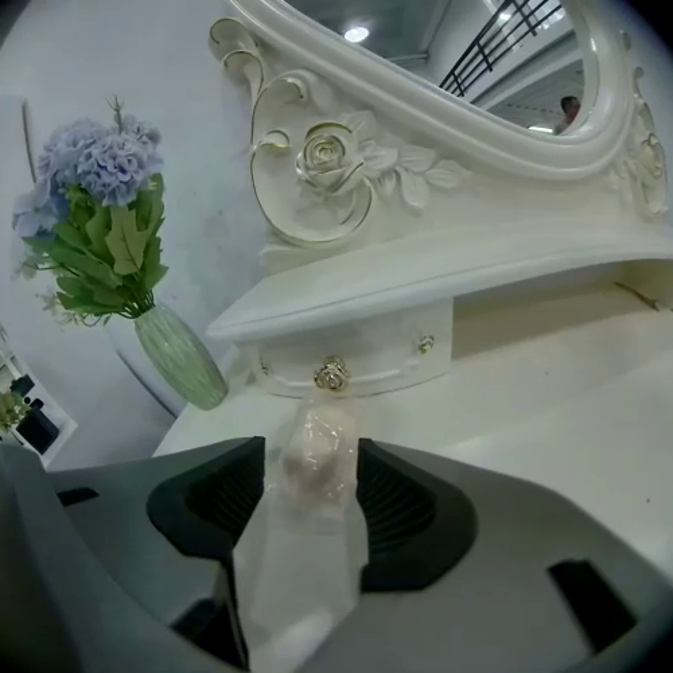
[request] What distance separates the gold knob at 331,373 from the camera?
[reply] Roughly 13.2 cm from the viewpoint.
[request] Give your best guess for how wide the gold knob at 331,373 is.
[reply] Probably around 2.3 cm.
